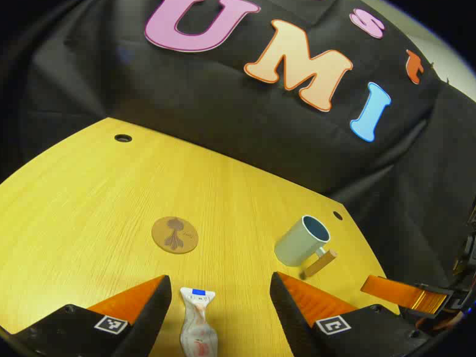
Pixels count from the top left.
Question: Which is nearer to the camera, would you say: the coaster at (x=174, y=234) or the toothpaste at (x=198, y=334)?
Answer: The toothpaste.

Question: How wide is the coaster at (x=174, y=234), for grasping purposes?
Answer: 8.0 centimetres.

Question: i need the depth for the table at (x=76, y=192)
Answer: 28.0 centimetres.

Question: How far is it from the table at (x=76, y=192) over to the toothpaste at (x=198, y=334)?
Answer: 32.3 centimetres.

